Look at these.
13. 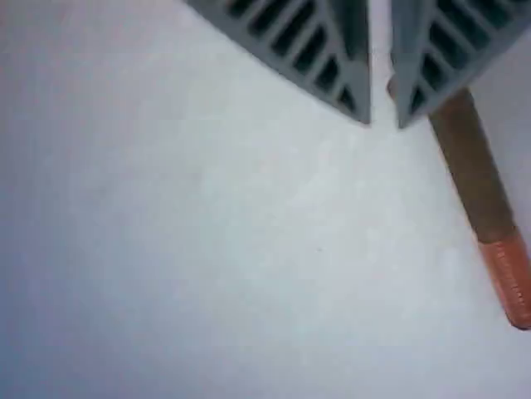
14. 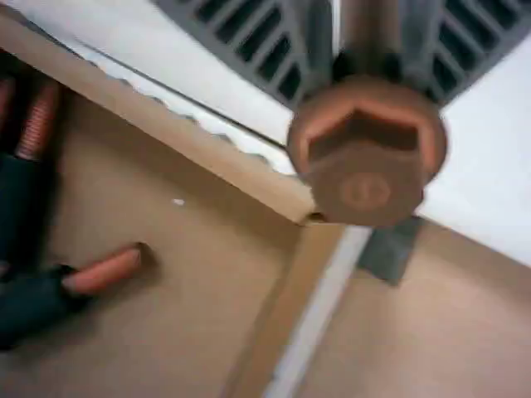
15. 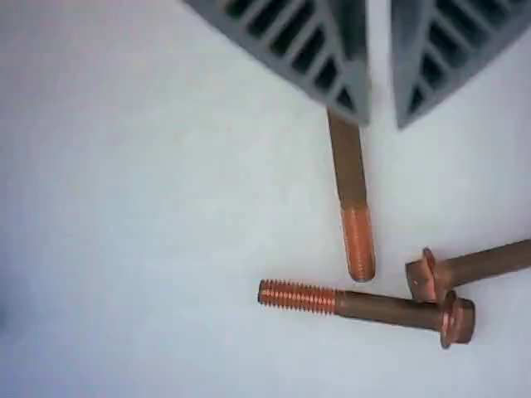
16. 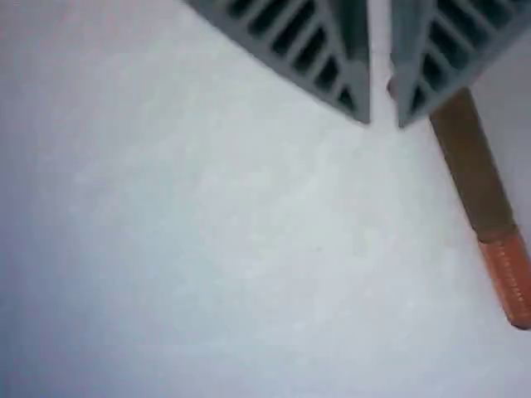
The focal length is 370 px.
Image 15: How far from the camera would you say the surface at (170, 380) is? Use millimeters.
230 millimetres

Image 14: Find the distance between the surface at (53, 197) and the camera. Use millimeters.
227 millimetres

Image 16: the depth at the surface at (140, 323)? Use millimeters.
172 millimetres

